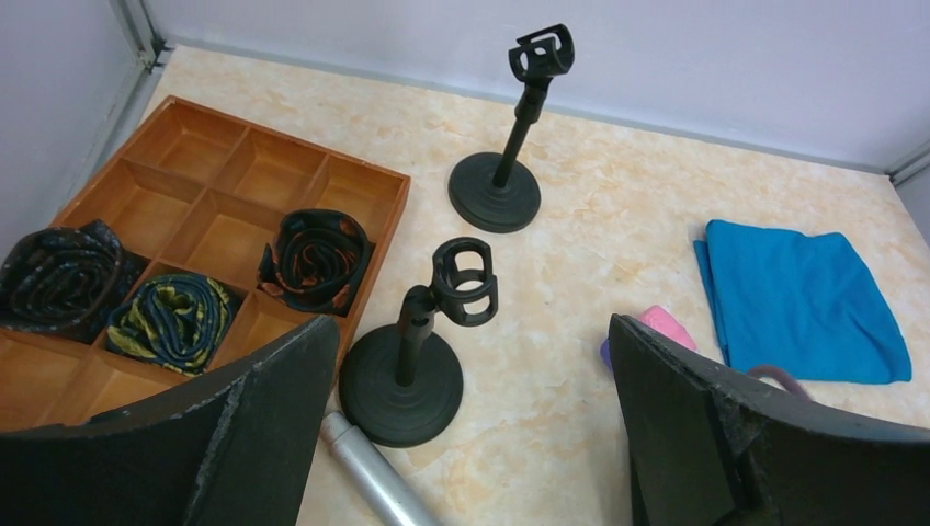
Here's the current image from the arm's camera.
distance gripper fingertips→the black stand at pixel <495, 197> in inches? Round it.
16 inches

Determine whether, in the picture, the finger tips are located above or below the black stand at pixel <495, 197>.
below

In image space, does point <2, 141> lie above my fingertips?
yes

